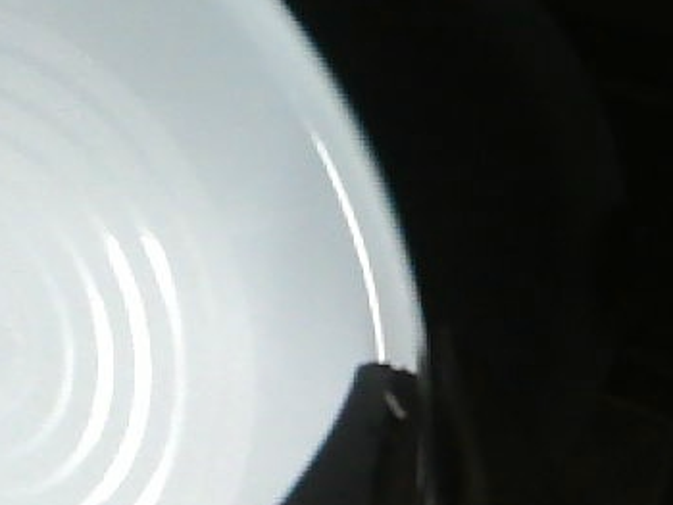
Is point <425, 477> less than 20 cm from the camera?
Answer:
Yep.
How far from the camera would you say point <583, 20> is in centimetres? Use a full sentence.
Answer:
The camera sees point <583, 20> at a depth of 15.6 cm.
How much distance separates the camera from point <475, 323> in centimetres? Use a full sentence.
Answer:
The depth of point <475, 323> is 16.8 cm.
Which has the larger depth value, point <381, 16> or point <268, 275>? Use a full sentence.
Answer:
Between point <381, 16> and point <268, 275>, the greater distance from the camera belongs to point <381, 16>.
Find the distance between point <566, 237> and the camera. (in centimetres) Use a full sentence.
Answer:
Along the camera's viewing axis, point <566, 237> is 15.9 cm out.
